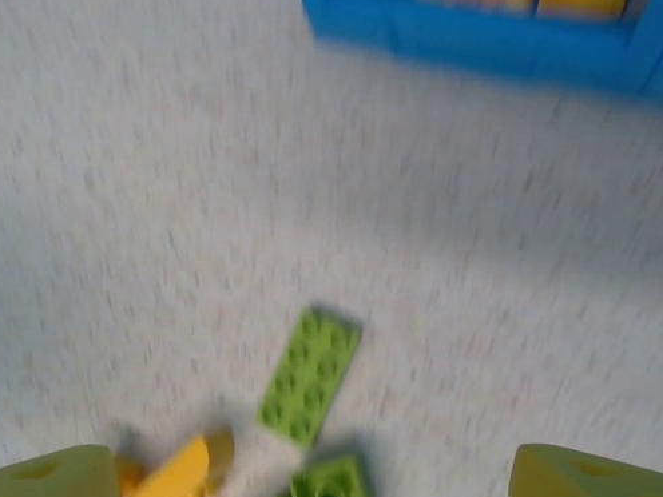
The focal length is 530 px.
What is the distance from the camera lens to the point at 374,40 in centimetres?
26.4

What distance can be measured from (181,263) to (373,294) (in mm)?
111

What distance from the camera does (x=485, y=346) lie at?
25.2 cm

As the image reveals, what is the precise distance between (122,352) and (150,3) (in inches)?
8.78

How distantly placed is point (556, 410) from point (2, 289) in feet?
1.06

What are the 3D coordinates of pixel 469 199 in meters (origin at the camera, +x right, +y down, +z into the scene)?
(0.069, -0.024, 0.269)

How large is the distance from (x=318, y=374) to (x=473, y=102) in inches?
6.37

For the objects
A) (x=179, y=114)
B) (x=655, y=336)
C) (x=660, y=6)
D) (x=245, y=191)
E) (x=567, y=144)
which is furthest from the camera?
(x=179, y=114)

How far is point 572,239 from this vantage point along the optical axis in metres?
0.26

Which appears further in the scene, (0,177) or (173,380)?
(0,177)

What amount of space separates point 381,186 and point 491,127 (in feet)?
0.21

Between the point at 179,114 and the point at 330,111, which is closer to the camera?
the point at 330,111

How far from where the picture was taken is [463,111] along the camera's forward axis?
0.28 metres

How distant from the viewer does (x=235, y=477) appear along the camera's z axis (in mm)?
261

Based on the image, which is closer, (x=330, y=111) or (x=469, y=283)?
(x=469, y=283)

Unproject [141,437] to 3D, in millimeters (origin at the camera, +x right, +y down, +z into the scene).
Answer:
(-105, 104, 276)

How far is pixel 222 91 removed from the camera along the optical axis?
0.31 metres

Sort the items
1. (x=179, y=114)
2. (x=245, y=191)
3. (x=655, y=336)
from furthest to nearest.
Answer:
(x=179, y=114) > (x=245, y=191) > (x=655, y=336)

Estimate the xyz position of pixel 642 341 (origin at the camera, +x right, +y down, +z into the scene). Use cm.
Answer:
(14.0, 4.2, 24.0)

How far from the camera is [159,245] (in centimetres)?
29.9

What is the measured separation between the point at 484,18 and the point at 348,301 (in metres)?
0.14

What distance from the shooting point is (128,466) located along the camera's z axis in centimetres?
26.5

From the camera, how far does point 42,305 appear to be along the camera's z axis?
0.31 meters
